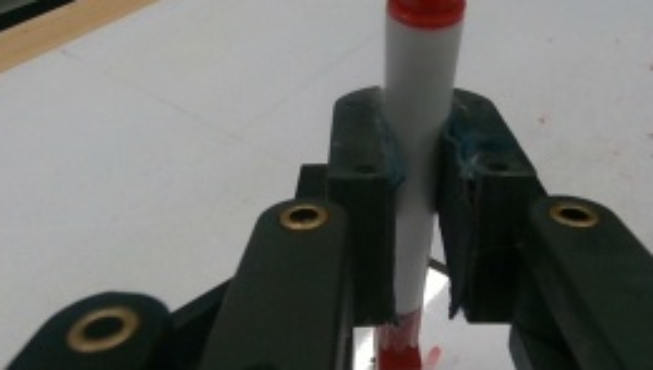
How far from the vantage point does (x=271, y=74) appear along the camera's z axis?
0.948 ft

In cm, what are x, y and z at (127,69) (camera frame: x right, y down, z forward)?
(-10.7, -6.3, 30.7)

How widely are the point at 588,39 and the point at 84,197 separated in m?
0.261

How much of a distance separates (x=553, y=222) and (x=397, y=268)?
44 millimetres

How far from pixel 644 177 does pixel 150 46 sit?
0.267 m

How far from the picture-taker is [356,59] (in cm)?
29.2

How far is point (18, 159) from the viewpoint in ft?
0.846

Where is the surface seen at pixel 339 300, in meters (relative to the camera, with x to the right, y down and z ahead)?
(0.002, 0.013, 0.062)

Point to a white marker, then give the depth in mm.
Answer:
[417, 139], 98 mm

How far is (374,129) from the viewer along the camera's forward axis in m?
0.096

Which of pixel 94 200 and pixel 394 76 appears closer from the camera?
pixel 394 76

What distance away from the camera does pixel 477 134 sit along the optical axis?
9.2 centimetres

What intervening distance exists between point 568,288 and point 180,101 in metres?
0.244

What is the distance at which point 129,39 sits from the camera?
0.333m

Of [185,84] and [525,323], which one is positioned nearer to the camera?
[525,323]

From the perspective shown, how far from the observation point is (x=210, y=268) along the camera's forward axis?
0.654 ft

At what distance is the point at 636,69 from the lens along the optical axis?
0.849 feet

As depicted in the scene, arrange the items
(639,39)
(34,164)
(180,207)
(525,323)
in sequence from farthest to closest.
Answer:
(639,39) > (34,164) > (180,207) > (525,323)
